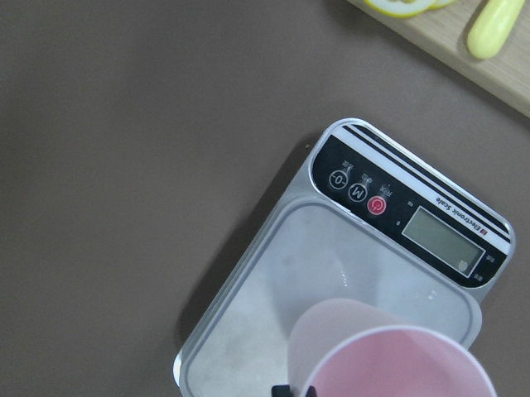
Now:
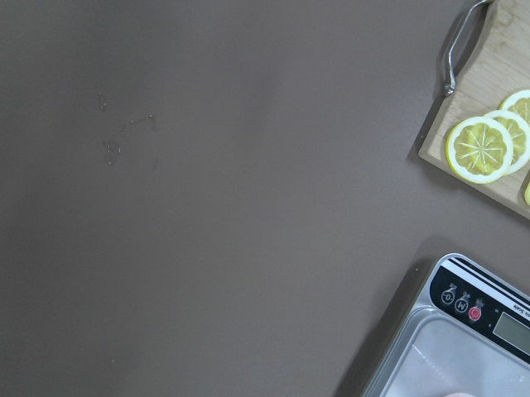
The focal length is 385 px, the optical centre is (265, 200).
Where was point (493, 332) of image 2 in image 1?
[403, 232]
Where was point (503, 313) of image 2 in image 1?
[420, 208]
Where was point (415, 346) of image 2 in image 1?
[276, 239]
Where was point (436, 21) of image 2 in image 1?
out of view
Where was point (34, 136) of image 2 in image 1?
out of view
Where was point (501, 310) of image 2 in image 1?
[417, 203]
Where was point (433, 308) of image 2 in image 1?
[315, 194]
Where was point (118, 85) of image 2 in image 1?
out of view
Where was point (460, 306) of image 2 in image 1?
[356, 193]
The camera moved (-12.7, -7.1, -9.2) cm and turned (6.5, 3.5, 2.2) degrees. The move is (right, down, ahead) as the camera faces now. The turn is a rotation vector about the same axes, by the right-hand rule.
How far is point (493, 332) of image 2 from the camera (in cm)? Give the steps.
Match in image 1: (403, 232)
Lens distortion: small
Without the rotation = (403, 232) rotated by (-6.5, -3.5, -2.2) degrees = (381, 271)
Shift in x = 381 − 493 = -112 px
Pixels from centre = 381 − 265 = 116 px
Depth = (focal length × move right − pixels from centre × move ahead) ÷ shift = (385 × (-12.7) − 116 × (-9.2)) ÷ (-112) = (-4889.5 − (-1067.2)) ÷ (-112) = -3822.3 ÷ (-112) = 34.1 cm
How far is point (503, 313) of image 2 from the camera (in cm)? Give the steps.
Match in image 1: (420, 208)
Lens distortion: small
Without the rotation = (420, 208) rotated by (-6.5, -3.5, -2.2) degrees = (395, 246)
Shift in x = 395 − 503 = -108 px
Pixels from centre = 395 − 265 = 130 px
Depth = (focal length × move right − pixels from centre × move ahead) ÷ shift = (385 × (-12.7) − 130 × (-9.2)) ÷ (-108) = (-4889.5 − (-1196)) ÷ (-108) = -3693.5 ÷ (-108) = 34.2 cm
